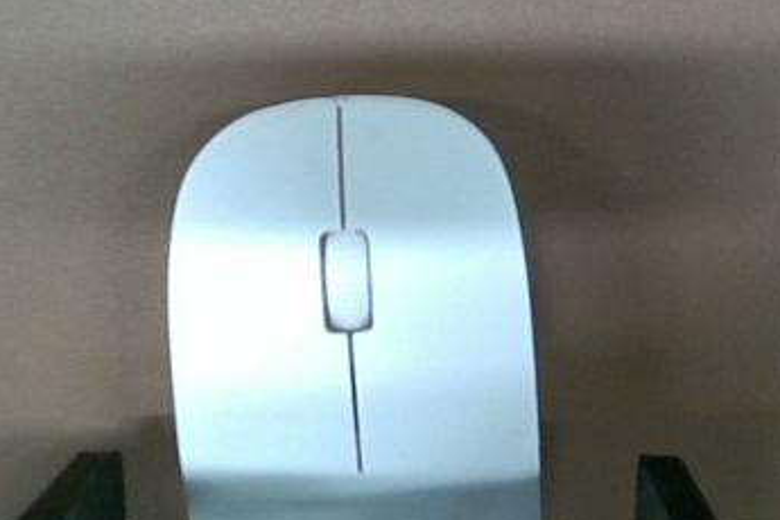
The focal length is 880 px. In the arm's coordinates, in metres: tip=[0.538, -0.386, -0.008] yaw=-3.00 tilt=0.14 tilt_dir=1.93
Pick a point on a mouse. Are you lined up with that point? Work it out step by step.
Mouse: pixel (356, 408)
Going straight down, the gripper lands at: (381, 476)
Error right in the image ~ -0.003 m
Error up in the image ~ 0.024 m
Image right, in the arm's axes = (cos(yaw), sin(yaw)) = (cos(-3.00), sin(-3.00)) = (-0.990, -0.141)
Image up, in the arm's axes = (-sin(yaw), cos(yaw)) = (0.141, -0.990)
Move = error right * image right + error up * image up = -0.003 * (-0.990, -0.141) + 0.024 * (0.141, -0.990) = (0.006, -0.023) m
New position = tip + move = (0.538, -0.386) + (0.006, -0.023) = (0.544, -0.409) m
Length of the move = sqrt(0.006**2 + (-0.023)**2) = 0.024 m
Lined up (within 0.02 m)? 0.024 >= 0.02, so no
